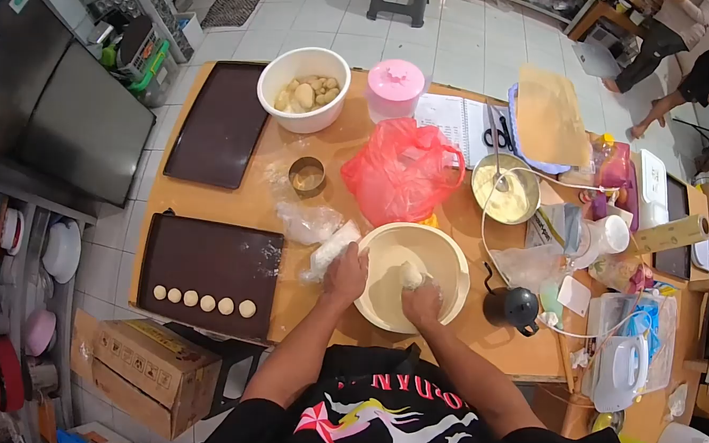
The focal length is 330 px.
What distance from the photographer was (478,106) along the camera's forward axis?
0.798 metres

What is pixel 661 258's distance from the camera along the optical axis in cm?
72.0

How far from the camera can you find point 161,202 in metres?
0.744

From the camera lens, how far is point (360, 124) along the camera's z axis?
77.8 centimetres

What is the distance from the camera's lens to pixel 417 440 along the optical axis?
26.6 centimetres

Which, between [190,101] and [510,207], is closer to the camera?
[510,207]

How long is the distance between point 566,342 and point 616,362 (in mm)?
145

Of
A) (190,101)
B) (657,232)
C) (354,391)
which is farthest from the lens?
(190,101)

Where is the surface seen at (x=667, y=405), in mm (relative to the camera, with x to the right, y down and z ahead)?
(1041, 586, 573)

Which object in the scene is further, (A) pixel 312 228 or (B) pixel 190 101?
(B) pixel 190 101

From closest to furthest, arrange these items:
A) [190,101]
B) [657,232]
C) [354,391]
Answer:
[354,391] < [657,232] < [190,101]

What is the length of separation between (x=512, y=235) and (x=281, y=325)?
580 millimetres

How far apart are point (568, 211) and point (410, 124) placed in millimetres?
392

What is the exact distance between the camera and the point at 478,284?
683 millimetres

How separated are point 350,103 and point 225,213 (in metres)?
0.403

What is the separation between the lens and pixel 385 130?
26.37 inches

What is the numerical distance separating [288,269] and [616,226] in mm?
768

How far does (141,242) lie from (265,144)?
0.406 metres

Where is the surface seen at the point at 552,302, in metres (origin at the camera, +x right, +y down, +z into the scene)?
(0.469, 0.185, 0.659)

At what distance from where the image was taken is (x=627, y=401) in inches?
18.18

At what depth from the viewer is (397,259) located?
0.692m

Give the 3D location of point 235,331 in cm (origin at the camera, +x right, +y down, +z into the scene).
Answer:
(-26.9, 23.4, 66.2)

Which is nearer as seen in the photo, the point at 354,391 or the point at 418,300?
the point at 354,391
